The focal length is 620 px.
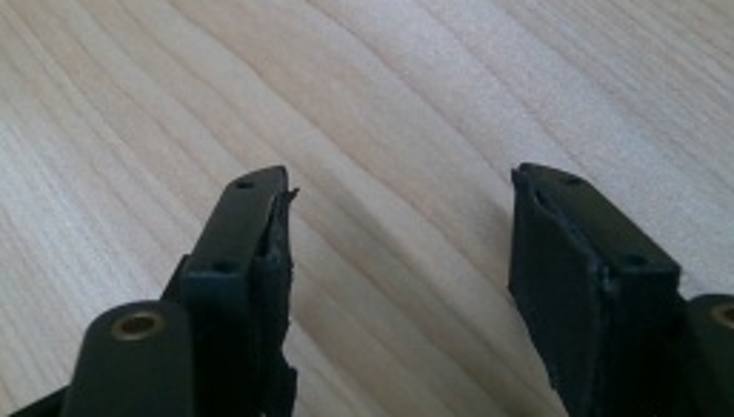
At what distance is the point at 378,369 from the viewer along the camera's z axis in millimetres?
113

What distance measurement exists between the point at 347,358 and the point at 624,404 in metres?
0.05

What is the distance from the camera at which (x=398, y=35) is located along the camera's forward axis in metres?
0.13

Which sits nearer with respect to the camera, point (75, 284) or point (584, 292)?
point (584, 292)

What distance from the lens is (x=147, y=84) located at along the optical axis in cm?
12.9

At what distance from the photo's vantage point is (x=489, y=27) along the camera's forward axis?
0.13 metres

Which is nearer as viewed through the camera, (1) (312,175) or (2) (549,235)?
(2) (549,235)

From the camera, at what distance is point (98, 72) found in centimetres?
13.1

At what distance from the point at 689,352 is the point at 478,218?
0.185ft

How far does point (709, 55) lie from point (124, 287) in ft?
0.40

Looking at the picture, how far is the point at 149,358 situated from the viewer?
0.203ft

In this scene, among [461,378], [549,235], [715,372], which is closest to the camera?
[715,372]

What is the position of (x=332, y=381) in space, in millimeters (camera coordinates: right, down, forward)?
(-6, 31, 113)

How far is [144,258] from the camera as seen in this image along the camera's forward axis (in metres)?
0.12

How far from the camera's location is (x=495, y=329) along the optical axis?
11.3 cm

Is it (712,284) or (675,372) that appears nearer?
(675,372)

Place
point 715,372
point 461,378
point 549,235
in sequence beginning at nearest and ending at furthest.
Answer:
point 715,372 < point 549,235 < point 461,378

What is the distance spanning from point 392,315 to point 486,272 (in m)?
0.02

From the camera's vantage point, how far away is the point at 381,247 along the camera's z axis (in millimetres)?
118

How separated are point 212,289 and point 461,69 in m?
0.08

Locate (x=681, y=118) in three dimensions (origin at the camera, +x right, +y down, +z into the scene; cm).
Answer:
(6.0, -1.7, 11.9)

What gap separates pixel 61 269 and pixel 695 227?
120 mm

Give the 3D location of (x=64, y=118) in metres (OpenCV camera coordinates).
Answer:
(-0.064, -0.019, 0.129)
